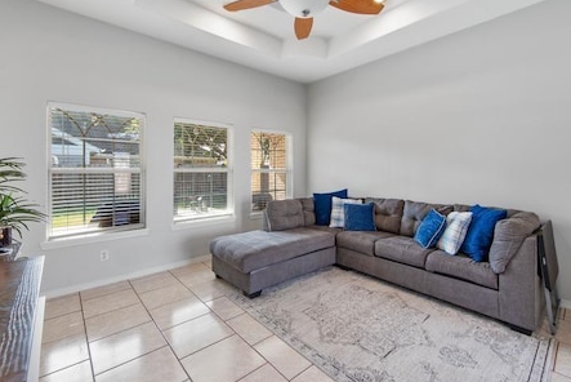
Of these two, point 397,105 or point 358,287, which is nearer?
point 358,287

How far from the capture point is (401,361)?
2.06m

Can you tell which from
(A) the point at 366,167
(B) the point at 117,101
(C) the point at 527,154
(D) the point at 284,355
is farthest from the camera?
(A) the point at 366,167

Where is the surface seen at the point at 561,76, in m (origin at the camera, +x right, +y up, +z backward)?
(2.61, 1.08, -2.49)

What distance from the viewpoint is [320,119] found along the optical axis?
5.05m

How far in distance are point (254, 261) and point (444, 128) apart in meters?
2.69

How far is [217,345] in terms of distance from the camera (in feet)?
7.71

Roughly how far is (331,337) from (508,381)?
3.78 feet

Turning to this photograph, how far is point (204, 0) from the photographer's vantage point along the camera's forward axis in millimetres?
3114

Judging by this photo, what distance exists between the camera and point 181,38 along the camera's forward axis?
3514 mm

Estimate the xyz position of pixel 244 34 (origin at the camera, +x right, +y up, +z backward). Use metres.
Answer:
(-0.51, 2.00, -3.62)

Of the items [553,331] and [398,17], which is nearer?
[553,331]

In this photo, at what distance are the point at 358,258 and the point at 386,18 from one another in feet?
9.30

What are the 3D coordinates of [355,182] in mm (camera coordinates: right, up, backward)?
(1116, 153, -4541)

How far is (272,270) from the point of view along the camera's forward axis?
124 inches

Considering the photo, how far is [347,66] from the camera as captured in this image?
14.2ft

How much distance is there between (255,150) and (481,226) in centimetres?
332

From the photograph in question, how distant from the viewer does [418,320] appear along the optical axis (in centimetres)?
254

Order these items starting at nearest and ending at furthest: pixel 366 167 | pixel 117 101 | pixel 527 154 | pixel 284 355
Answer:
pixel 284 355
pixel 527 154
pixel 117 101
pixel 366 167

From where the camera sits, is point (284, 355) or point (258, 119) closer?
point (284, 355)

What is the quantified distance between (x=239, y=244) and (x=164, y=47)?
262cm

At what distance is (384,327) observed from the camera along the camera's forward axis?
2463 millimetres

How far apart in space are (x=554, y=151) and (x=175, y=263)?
4391 mm
